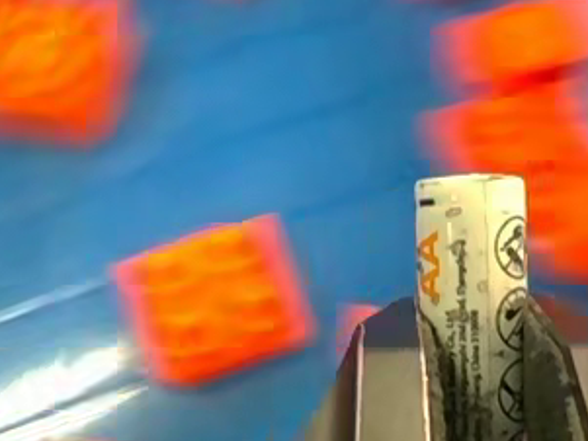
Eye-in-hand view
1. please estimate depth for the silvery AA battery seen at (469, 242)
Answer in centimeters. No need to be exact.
9
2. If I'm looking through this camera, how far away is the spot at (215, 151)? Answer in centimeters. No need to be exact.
20
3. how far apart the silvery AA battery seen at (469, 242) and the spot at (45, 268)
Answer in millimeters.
129
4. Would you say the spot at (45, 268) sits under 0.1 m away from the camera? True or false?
false
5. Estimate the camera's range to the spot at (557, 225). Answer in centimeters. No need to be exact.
17
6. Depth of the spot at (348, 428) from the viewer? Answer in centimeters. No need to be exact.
7
